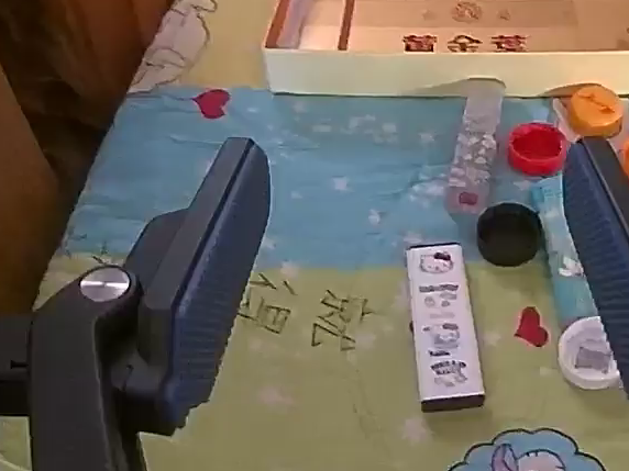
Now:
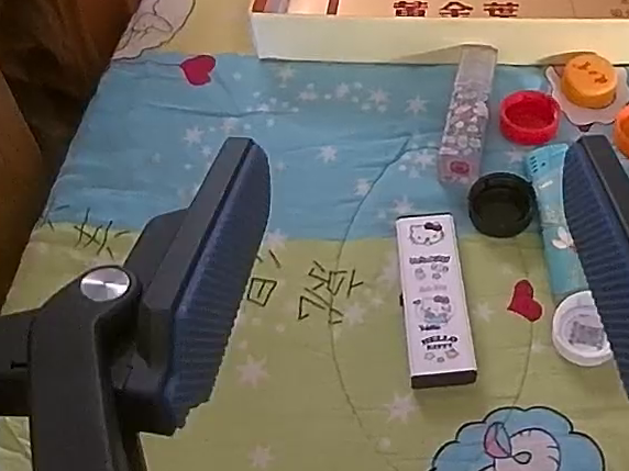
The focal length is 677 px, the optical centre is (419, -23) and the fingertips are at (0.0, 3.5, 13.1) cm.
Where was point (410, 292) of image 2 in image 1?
[420, 319]
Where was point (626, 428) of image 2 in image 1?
out of view
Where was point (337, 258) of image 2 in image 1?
[349, 287]
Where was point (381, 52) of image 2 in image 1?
[391, 85]
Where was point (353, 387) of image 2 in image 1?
[365, 410]
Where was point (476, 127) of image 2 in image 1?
[484, 159]
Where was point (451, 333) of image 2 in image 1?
[459, 358]
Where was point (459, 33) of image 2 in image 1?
[467, 67]
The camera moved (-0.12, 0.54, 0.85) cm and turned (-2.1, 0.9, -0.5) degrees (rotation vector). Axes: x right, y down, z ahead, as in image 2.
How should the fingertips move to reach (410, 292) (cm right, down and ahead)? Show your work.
In image 1: (420, 319)
Lens distortion: too large to triangulate
Estimated depth ≈ 24.8 cm
Right of the camera ≈ -0.4 cm
Down from the camera ≈ 12.5 cm
Offset = (right, down, depth) - fingertips = (-0.4, 12.5, 24.8) - (0.0, 3.5, 13.1) = (-0.4, 9.0, 11.7) cm
Would closing now pinch that exact spot? no
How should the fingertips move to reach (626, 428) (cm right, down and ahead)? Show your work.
In image 1: out of view, so can't triangulate
Estimated depth ≈ 20.2 cm
Right of the camera ≈ 7.7 cm
Down from the camera ≈ 16.8 cm
Offset = (right, down, depth) - fingertips = (7.7, 16.8, 20.2) - (0.0, 3.5, 13.1) = (7.7, 13.3, 7.1) cm
Would closing now pinch that exact spot? no
